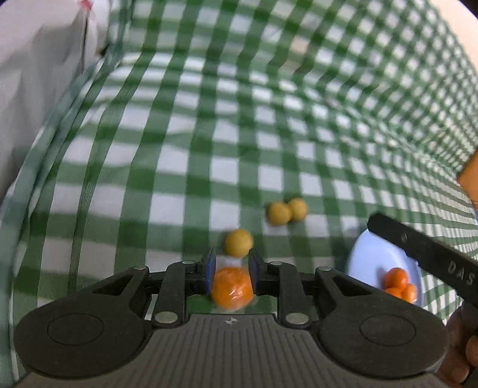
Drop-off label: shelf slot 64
Work out how far the round orange fruit at (232, 287) is from the camera's viewpoint.
=> approx. 16.8 cm
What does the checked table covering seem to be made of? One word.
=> Fabric
the single yellow fruit at (239, 242) how wide
=> approx. 2.9 cm
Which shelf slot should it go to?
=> It should go to shelf slot 64.
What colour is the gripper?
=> Black
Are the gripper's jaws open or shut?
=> The gripper's jaws are open.
